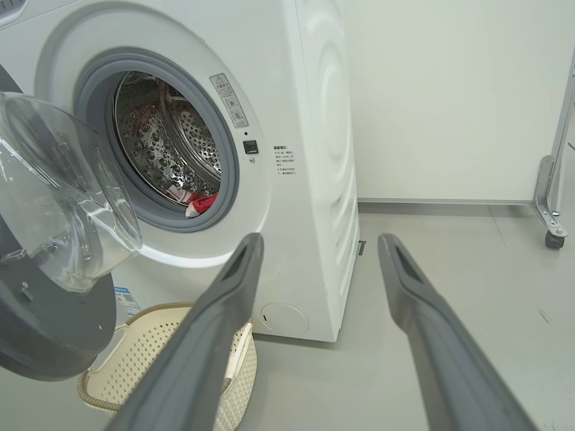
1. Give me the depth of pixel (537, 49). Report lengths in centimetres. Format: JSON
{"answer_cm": 73.7}
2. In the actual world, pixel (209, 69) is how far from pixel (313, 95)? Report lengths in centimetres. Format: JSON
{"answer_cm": 15.6}
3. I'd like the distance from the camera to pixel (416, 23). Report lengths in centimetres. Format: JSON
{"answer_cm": 80.5}
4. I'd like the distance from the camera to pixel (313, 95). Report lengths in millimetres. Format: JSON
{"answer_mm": 468}
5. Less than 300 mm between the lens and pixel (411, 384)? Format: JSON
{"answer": false}
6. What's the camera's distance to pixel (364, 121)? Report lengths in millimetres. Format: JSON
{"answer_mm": 978}
